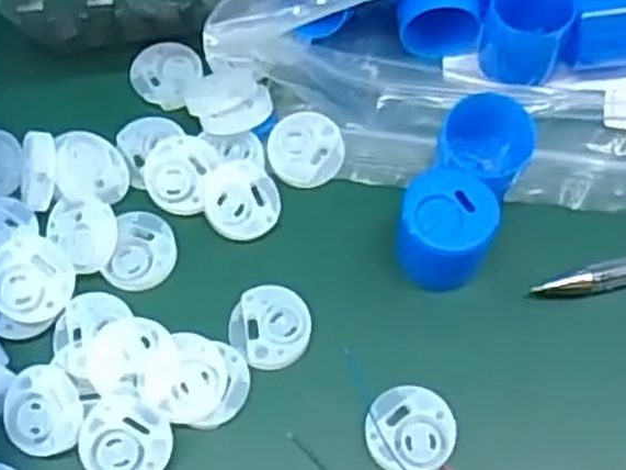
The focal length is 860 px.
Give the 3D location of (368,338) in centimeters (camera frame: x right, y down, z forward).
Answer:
(1.8, 3.3, 27.0)

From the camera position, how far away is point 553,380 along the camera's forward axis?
10.57 inches

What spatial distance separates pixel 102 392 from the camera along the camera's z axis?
250mm

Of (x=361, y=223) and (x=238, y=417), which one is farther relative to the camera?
(x=361, y=223)

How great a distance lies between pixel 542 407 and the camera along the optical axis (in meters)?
0.26

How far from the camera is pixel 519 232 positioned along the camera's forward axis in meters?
0.29

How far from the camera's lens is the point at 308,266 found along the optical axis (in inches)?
11.12

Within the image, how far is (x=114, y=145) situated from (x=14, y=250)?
0.181 ft

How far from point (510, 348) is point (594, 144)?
0.272ft

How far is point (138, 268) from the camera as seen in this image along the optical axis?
28.1cm

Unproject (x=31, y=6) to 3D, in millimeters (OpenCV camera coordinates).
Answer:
(-96, -78, 290)

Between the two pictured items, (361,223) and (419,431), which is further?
(361,223)

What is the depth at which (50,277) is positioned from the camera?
265mm

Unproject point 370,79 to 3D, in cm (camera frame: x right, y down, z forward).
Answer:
(2.0, -5.5, 30.1)

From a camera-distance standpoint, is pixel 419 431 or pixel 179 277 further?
pixel 179 277

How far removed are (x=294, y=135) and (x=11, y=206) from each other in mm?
98

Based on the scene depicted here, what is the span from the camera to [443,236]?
255mm

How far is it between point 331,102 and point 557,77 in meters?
0.09

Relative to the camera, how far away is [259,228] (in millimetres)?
285

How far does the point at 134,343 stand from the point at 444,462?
0.322ft

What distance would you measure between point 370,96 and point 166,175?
7.6cm
